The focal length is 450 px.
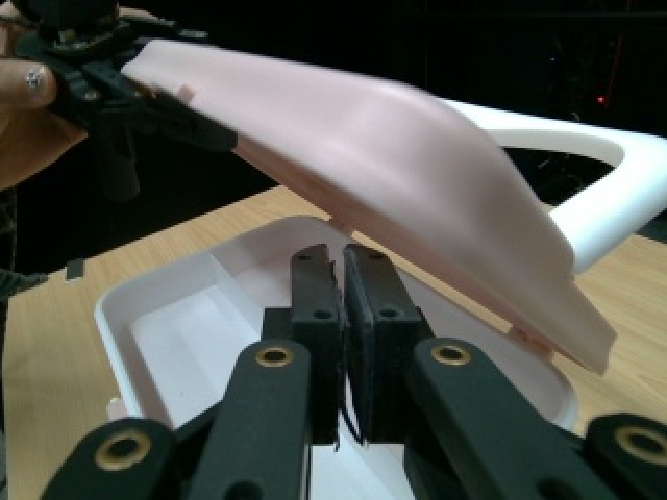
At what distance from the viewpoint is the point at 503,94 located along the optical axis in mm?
1806

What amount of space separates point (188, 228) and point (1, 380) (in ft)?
0.929

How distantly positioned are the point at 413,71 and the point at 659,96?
1.048 metres

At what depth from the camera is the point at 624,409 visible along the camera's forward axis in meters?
0.322

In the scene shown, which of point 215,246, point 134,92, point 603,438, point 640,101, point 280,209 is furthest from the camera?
point 640,101

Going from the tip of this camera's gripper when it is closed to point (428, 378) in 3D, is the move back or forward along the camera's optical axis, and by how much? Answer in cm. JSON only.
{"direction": "back", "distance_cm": 4.7}

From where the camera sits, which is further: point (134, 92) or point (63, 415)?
point (63, 415)

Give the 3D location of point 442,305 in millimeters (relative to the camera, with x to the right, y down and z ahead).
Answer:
(56, 28, 239)

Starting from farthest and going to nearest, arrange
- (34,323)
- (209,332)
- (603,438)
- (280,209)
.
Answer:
(280,209) > (34,323) > (209,332) > (603,438)

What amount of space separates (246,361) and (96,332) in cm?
44.0

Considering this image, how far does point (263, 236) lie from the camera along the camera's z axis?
313 millimetres

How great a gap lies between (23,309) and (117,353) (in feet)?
1.179

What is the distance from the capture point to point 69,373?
39.4 cm

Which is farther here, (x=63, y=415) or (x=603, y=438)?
(x=63, y=415)

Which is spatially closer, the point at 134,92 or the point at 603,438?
the point at 603,438

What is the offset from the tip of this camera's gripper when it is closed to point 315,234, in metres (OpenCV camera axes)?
(-0.013, -0.017, 0.205)

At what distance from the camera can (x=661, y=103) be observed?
73.50 inches

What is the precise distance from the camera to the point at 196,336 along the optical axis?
26.3cm

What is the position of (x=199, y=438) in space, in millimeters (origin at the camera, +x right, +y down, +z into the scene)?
(-18, 26, 61)

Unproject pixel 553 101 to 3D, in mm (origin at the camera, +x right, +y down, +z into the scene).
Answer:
(827, -564, 1771)

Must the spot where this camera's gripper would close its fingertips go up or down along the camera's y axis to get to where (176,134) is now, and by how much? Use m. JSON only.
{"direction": "up", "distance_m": 0.064}

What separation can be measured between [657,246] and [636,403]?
21.6 centimetres

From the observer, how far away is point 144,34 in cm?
25.8

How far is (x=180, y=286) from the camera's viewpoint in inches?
11.31

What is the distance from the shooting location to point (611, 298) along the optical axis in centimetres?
41.5

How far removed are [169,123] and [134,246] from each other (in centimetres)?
40.9

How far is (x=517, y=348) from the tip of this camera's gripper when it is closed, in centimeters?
12.7
